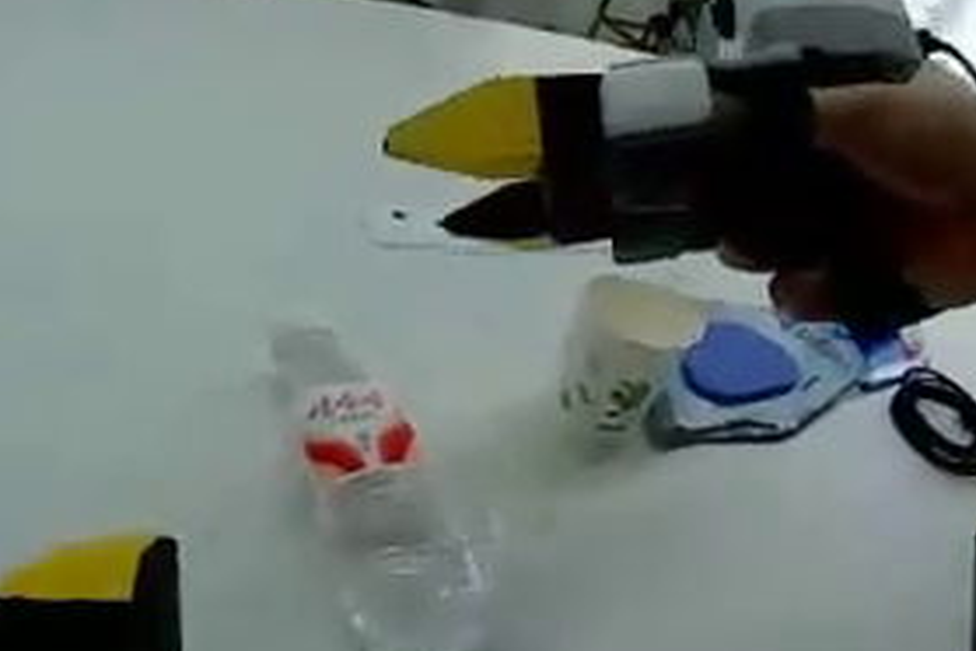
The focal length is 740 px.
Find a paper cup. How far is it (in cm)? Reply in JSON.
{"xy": [631, 334], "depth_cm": 36.8}
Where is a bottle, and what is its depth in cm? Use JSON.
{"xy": [411, 575], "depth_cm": 24.0}
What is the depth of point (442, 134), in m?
0.22
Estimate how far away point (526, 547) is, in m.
0.32
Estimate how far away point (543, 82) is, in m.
0.22
